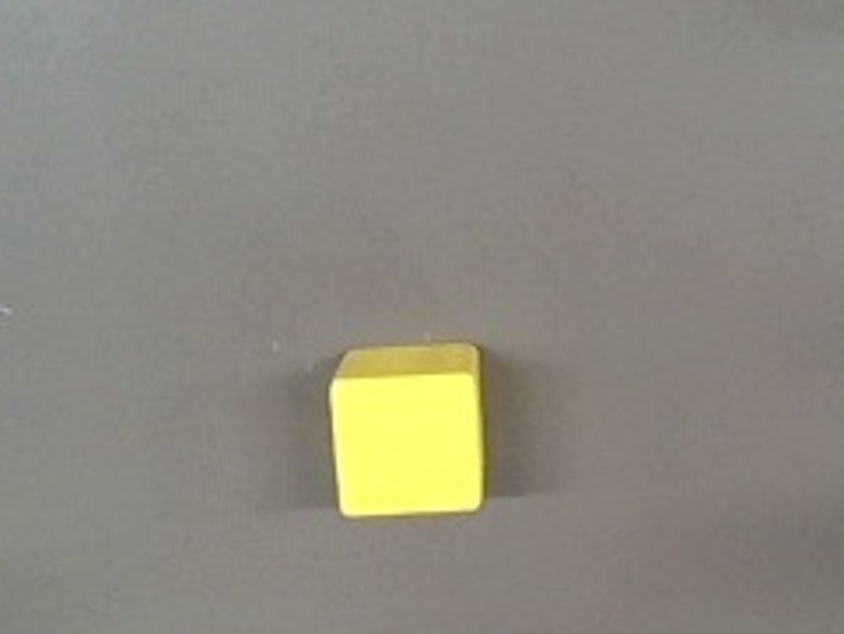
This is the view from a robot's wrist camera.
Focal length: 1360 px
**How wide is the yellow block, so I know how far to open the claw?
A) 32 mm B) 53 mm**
B

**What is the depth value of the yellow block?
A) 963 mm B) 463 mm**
B

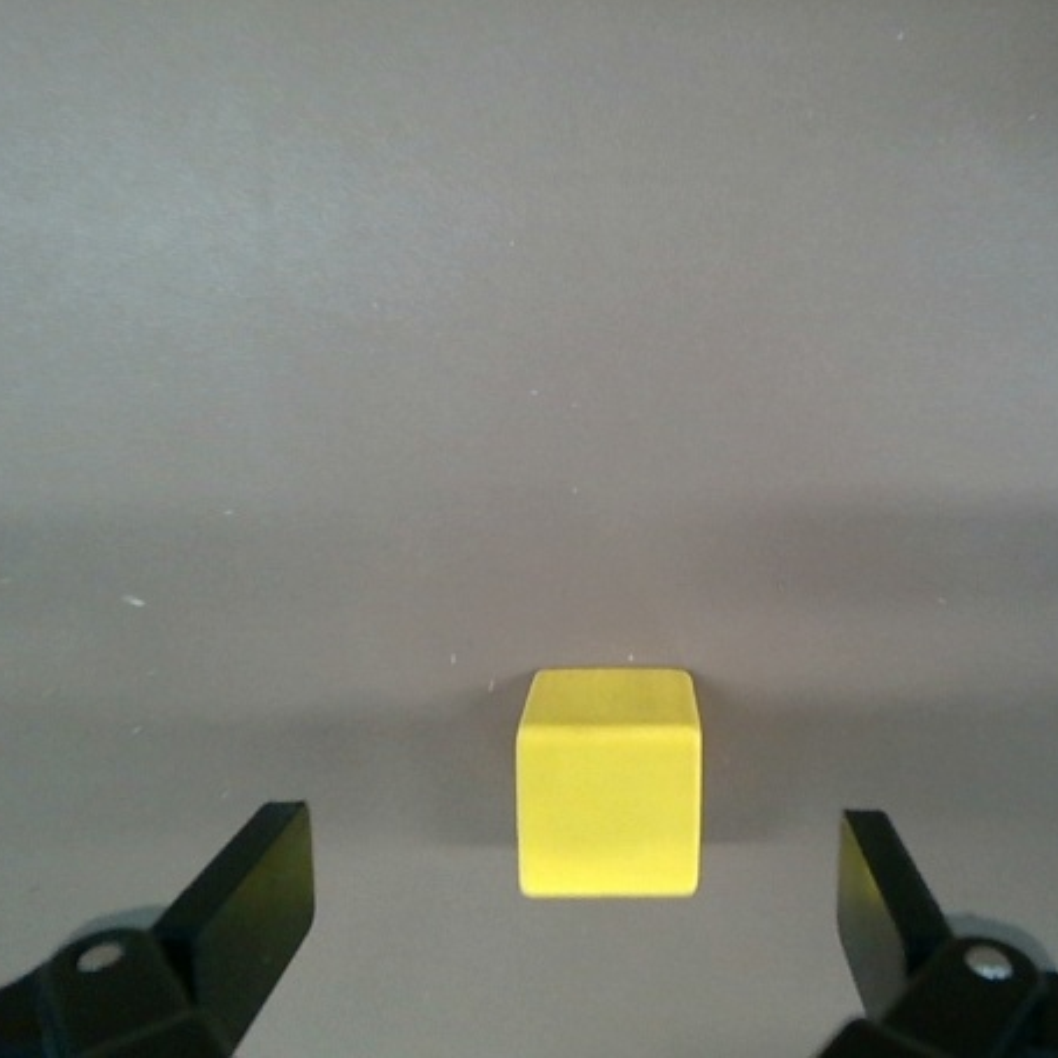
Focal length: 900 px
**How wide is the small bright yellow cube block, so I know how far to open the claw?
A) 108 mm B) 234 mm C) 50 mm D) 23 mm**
C

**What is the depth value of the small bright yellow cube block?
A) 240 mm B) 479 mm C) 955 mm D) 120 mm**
A

